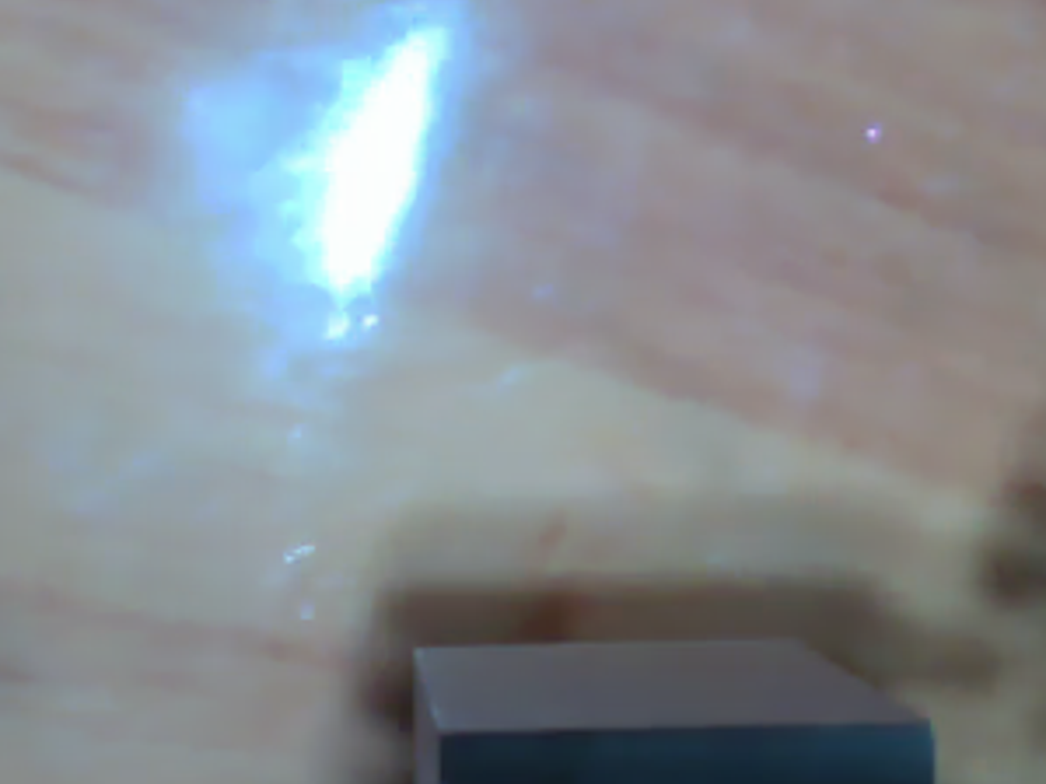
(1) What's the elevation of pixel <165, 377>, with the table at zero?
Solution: About 0.0 cm
